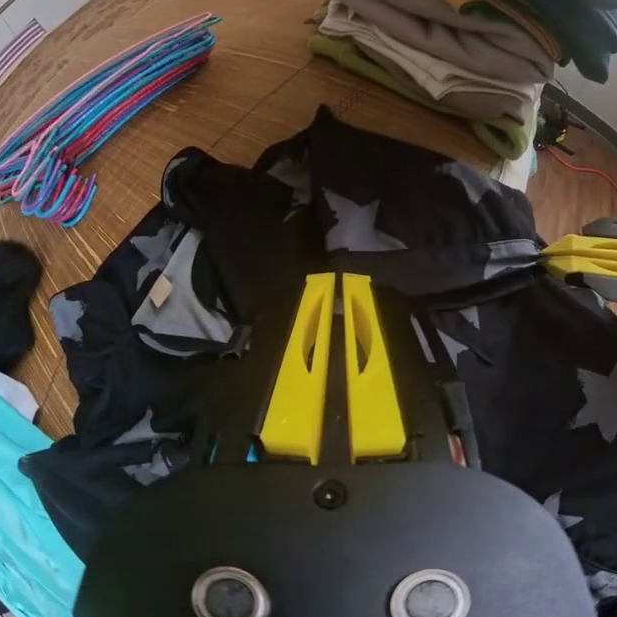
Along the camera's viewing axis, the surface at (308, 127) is 25.1 cm out.
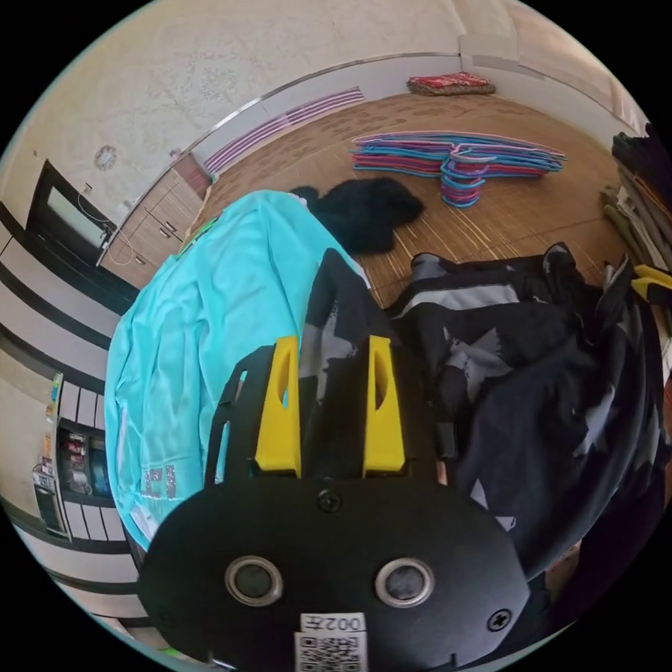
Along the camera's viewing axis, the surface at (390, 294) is 27.0 cm out.
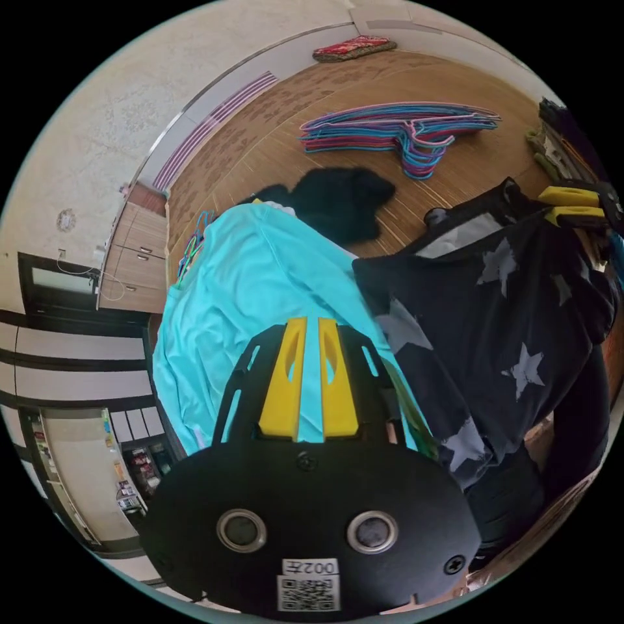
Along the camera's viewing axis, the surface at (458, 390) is 17.5 cm out.
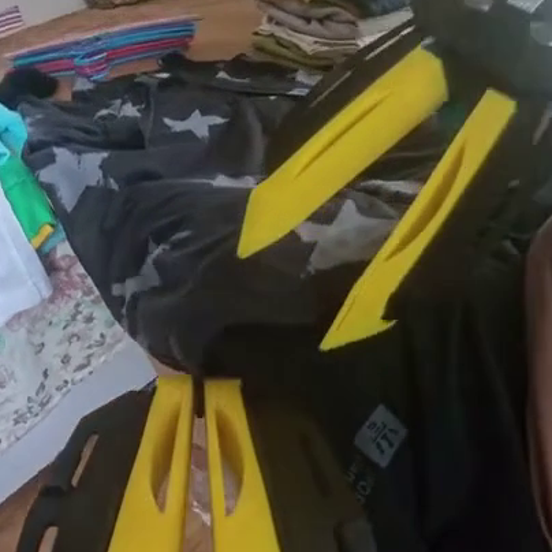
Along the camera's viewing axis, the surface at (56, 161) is 36.3 cm out.
